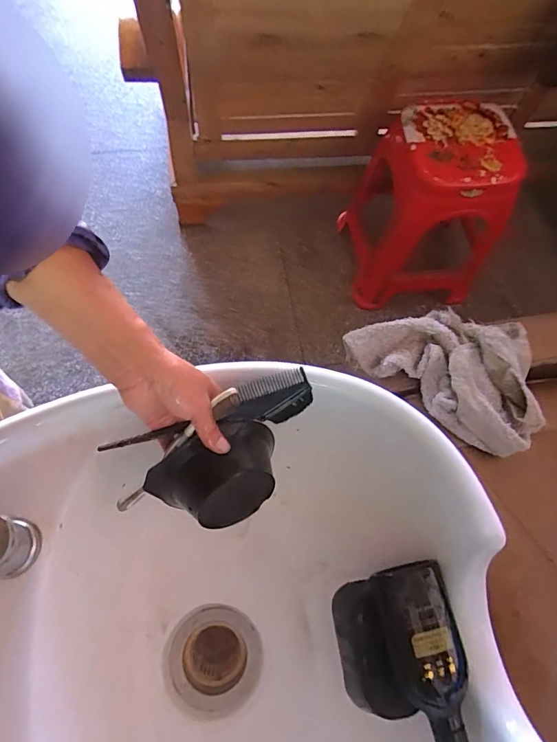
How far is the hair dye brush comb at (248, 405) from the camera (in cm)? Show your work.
Endpoints: (97, 451), (310, 385)
Real size: about 21.7 cm
Size in pixels = sqrt((310 - 97)^2 + (451 - 385)^2) = 223 px
Focal length: about 430 px
Distance = focal length * real size / size in pixels = 430 * 21.7 / 223 = 41.8 cm
